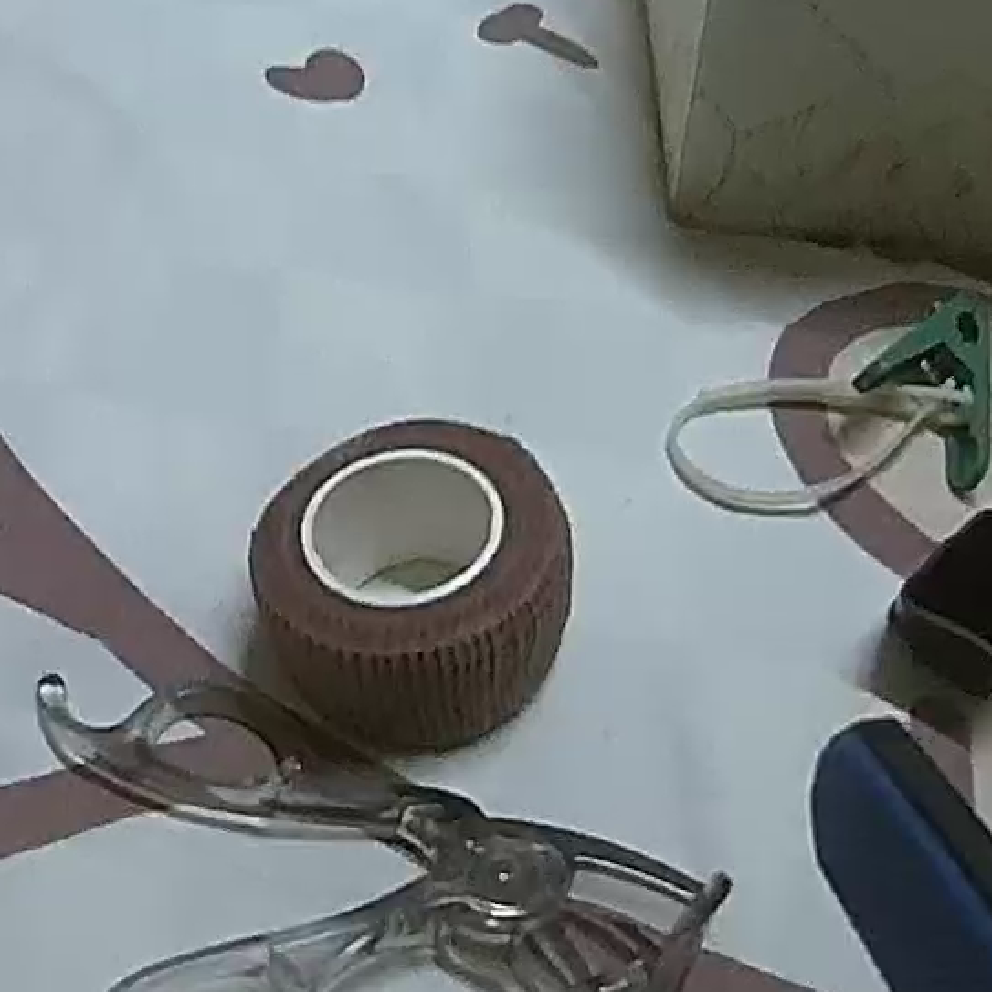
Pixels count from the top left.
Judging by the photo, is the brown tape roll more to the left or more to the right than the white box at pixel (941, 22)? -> Left.
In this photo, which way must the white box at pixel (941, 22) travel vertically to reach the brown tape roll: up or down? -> Down.
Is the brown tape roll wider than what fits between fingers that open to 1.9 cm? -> Yes.
